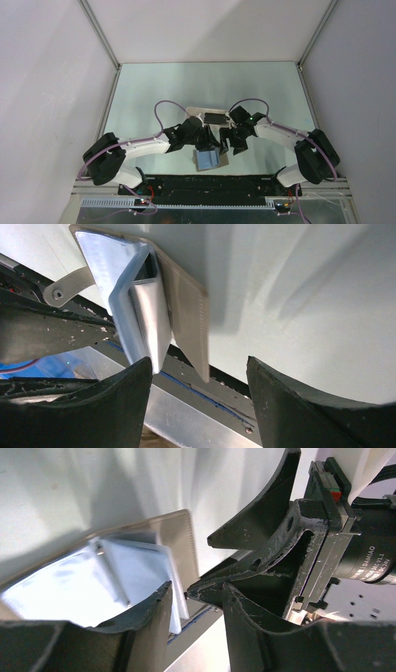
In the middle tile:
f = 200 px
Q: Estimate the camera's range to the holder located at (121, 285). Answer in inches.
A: 4.8 inches
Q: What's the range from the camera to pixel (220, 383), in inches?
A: 9.7 inches
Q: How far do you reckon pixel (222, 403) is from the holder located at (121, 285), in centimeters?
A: 22.1 centimeters
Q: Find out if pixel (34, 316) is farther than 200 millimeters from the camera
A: no
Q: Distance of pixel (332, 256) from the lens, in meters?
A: 0.105 meters
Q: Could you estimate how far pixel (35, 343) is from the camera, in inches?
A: 4.6 inches
